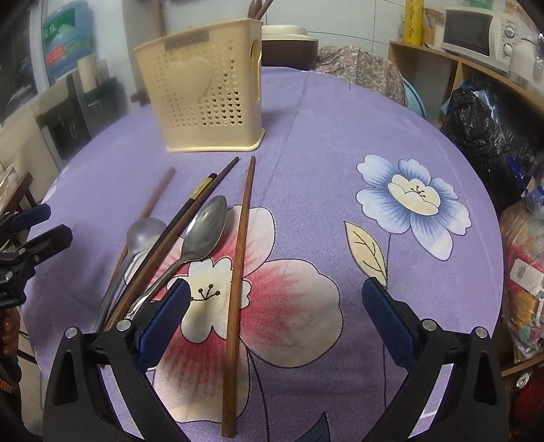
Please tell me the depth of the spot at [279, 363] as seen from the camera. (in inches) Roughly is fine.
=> around 4 inches
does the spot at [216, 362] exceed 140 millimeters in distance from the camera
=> no
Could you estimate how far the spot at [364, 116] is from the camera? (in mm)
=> around 310 millimeters
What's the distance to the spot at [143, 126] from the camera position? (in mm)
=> around 343 millimeters
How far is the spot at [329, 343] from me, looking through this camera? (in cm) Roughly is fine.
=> around 11 centimeters
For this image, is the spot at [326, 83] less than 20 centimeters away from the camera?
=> no
